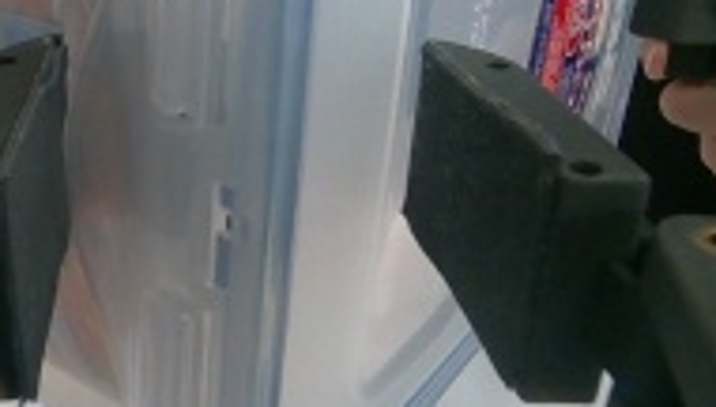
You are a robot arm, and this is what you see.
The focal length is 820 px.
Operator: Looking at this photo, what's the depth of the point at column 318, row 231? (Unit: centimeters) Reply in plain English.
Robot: In camera coordinates, the point at column 318, row 231 has a depth of 12.8 centimeters.
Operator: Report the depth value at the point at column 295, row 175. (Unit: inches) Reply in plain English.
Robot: From where the picture was taken, the point at column 295, row 175 is about 4.5 inches away.
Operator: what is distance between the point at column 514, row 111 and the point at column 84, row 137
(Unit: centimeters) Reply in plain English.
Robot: The point at column 84, row 137 lies at a distance from the point at column 514, row 111 of about 6.7 centimeters.
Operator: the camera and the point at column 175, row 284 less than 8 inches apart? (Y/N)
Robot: Y
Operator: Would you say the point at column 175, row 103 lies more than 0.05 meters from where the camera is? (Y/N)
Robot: Y
